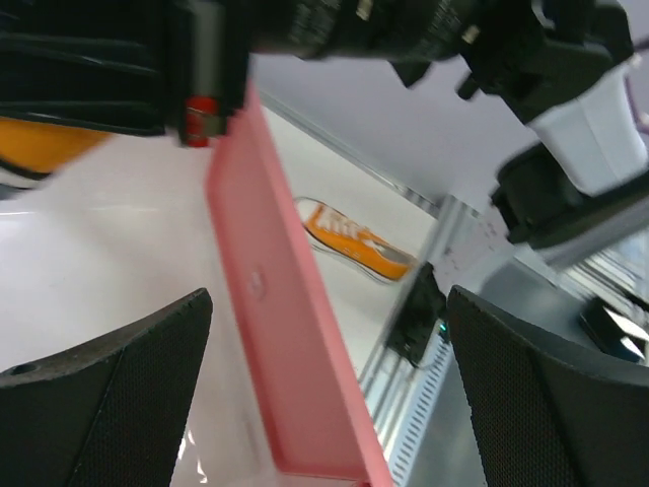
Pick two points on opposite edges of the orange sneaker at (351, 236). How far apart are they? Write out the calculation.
Real size: about 6.7 cm
Edge pixels: (340, 256), (359, 225)
Size in the image = sqrt((359 - 340)^2 + (256 - 225)^2) = 36 px
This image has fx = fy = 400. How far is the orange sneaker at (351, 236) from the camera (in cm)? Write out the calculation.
Distance from the camera = focal length * real size / size in the image = 400 * 6.7 / 36 = 74.4 cm
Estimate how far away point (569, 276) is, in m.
0.906
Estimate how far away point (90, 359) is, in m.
0.086
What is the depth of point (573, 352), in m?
0.081
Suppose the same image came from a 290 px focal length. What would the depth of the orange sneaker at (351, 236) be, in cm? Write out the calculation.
Distance from the camera = focal length * real size / size in the image = 290 * 6.7 / 36 = 54.0 cm
